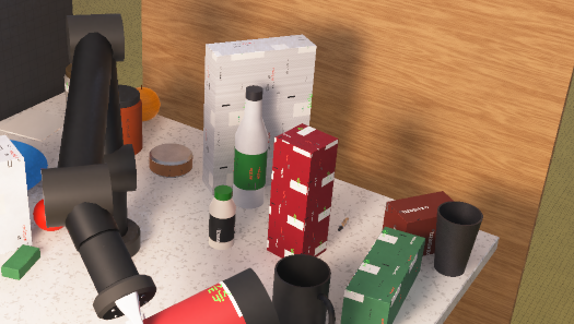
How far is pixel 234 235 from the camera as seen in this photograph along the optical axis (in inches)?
58.99

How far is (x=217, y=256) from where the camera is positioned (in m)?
1.472

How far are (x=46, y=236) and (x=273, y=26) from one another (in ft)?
2.457

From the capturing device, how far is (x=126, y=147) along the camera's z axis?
54.67 inches

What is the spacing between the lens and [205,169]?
1661 mm

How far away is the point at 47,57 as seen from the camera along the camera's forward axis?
192.4 centimetres

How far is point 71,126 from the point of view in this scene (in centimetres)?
119.9

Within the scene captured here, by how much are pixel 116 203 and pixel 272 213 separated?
258 mm

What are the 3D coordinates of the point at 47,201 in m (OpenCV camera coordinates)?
(-0.301, 0.049, 1.091)

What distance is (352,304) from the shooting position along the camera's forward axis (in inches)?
51.67

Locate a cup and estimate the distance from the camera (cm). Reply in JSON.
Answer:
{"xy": [455, 236], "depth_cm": 141.7}

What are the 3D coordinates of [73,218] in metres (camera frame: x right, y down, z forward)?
(-0.270, 0.072, 1.101)

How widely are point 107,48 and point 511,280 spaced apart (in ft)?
3.422

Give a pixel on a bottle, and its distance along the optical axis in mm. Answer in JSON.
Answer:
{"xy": [250, 153], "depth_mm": 1552}

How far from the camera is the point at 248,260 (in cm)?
147.0

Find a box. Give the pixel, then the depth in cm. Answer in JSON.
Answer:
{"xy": [383, 282], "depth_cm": 132.9}
